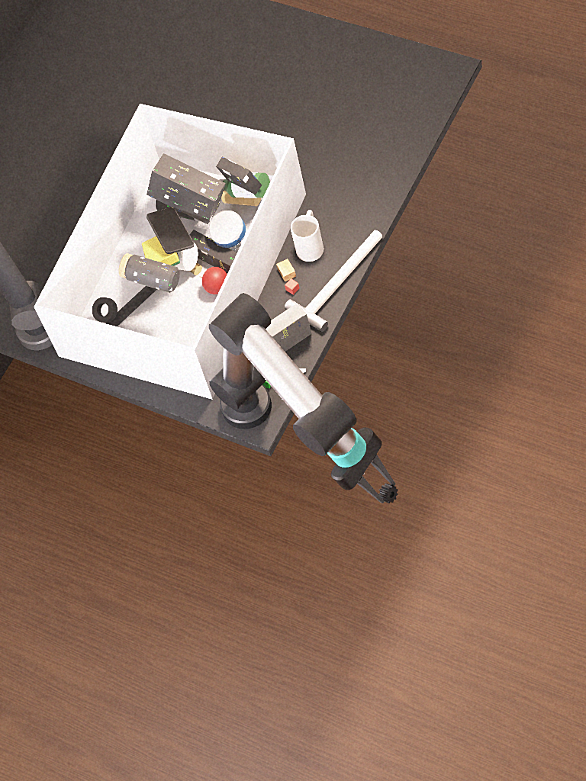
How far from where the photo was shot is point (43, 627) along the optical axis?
4714 mm

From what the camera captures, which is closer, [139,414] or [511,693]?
[511,693]

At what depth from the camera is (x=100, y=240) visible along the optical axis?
4117 millimetres

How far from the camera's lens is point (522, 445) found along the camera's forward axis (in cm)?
478.5

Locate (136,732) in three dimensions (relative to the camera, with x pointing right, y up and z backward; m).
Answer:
(-0.411, -0.898, -4.527)

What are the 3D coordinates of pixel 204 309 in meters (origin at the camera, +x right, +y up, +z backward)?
(-0.210, 0.192, -4.085)

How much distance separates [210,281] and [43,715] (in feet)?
4.35

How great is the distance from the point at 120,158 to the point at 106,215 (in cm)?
14.0

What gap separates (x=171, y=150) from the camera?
4.26m

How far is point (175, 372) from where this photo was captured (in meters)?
3.91

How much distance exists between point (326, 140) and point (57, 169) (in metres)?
0.68

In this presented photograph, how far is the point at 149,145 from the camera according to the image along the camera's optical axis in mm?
4240

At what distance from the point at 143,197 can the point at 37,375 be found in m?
1.03

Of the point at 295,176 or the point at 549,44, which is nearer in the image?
the point at 295,176

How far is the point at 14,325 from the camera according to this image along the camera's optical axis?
400.1cm

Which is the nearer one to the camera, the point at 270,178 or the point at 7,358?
the point at 270,178

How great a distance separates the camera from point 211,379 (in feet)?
12.53

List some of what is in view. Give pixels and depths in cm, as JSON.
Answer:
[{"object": "mug", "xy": [307, 237], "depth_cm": 403.0}, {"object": "can", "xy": [226, 229], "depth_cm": 407.9}]
